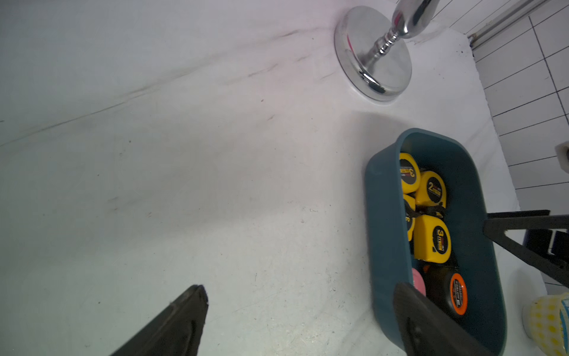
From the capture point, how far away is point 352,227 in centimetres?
25.0

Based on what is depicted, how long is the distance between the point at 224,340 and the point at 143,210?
0.400 feet

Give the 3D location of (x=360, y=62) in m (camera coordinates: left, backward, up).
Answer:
(-0.098, -0.285, 0.154)

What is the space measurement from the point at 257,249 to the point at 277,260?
0.92 inches

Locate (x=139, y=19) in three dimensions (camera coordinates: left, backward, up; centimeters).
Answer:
(14.6, -19.0, 14.1)

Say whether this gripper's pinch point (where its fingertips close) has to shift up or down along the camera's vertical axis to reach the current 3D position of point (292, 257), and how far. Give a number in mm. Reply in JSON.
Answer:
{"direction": "down", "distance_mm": 26}

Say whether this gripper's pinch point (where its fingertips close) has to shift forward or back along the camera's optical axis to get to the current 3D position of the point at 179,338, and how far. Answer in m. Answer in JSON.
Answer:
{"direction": "back", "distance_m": 0.021}

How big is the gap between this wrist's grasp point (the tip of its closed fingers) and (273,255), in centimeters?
10.9

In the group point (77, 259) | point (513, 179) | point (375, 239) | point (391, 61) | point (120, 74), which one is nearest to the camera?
point (77, 259)

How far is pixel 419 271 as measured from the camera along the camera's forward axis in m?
0.255

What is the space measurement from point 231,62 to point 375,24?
24.8cm

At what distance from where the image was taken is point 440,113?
39.6 centimetres

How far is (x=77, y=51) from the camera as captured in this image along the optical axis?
165 millimetres

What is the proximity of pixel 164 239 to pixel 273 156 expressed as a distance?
12.4cm

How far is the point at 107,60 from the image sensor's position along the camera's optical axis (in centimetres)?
17.2

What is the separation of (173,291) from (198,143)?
12.0 cm

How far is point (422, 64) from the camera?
15.92 inches

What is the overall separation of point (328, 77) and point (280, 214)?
0.193 m

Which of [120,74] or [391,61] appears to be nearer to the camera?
[120,74]

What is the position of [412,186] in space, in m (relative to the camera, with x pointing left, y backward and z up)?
(-0.156, -0.260, -0.010)

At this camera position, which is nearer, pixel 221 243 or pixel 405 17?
pixel 221 243

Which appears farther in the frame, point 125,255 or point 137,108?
point 137,108

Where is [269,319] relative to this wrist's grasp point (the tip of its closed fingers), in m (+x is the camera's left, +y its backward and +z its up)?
(0.021, -0.092, -0.073)

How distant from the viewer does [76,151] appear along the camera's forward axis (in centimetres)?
15.2

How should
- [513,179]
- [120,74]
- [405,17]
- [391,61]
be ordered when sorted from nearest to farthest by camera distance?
[120,74], [405,17], [391,61], [513,179]

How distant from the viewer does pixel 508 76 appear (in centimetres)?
51.7

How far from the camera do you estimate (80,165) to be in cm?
15.2
